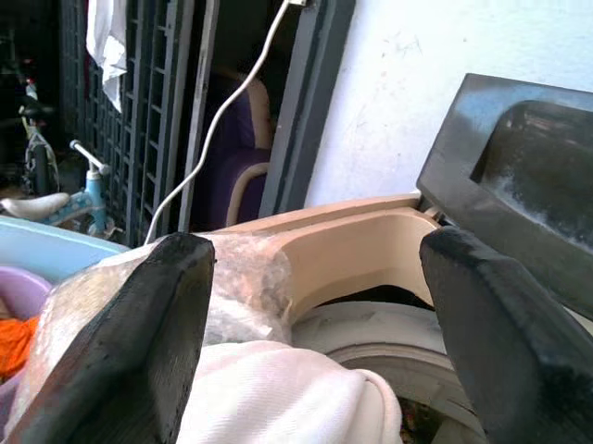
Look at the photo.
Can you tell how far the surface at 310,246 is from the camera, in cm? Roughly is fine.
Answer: Depth: 35cm.
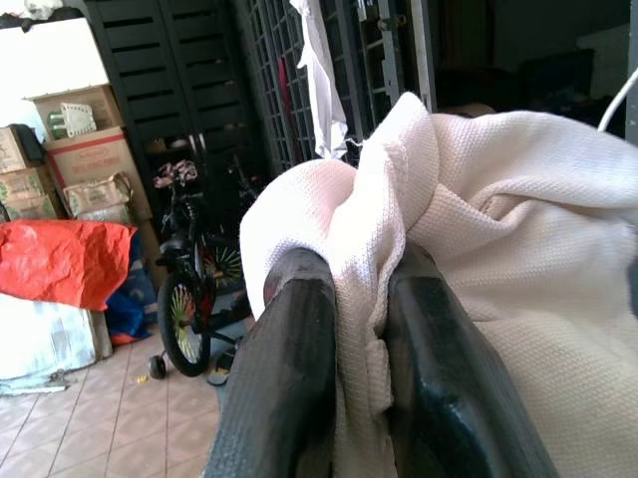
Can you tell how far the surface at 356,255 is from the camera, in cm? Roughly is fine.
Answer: Depth: 7cm.
